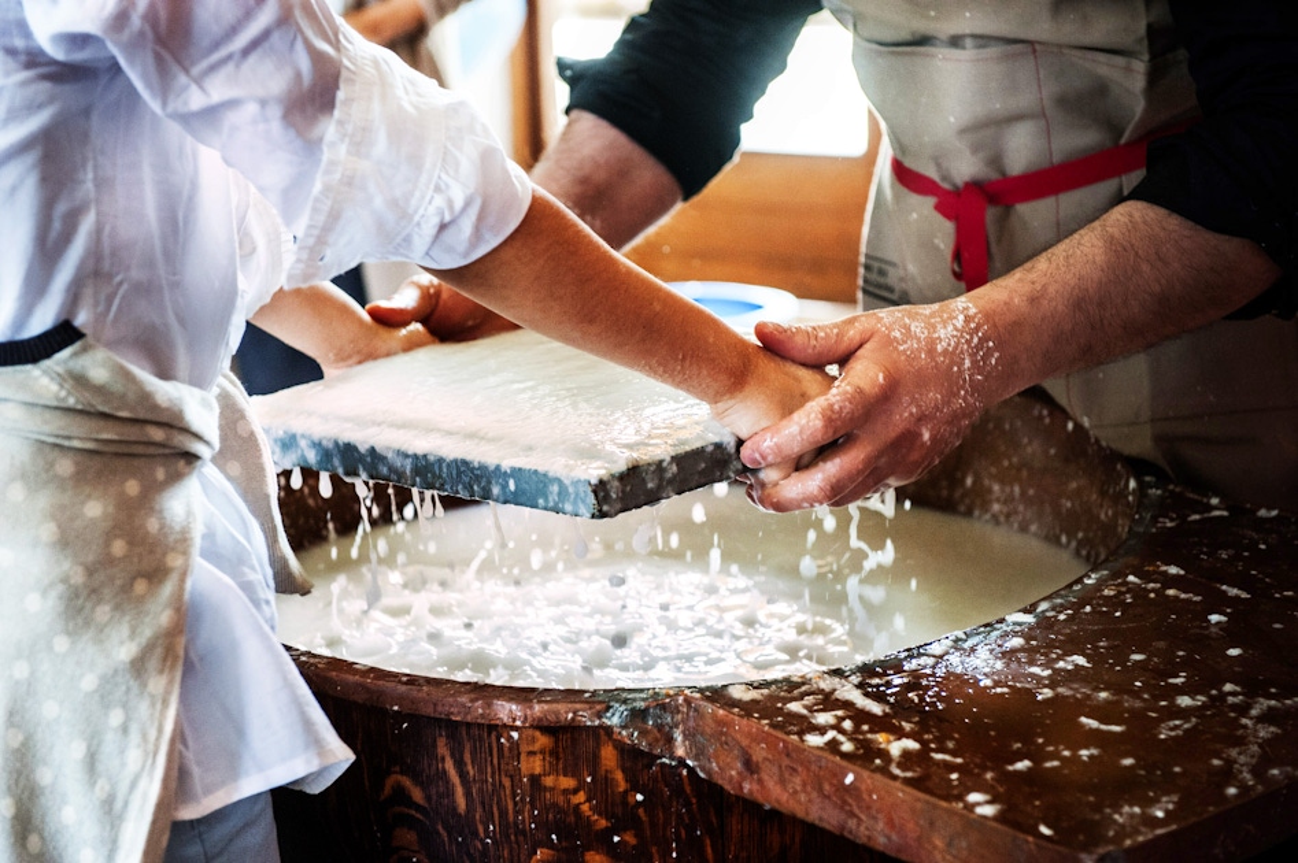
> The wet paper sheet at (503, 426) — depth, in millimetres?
The camera is 1348 mm from the wet paper sheet at (503, 426).
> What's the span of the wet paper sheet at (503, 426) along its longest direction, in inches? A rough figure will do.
About 13 in, I think.
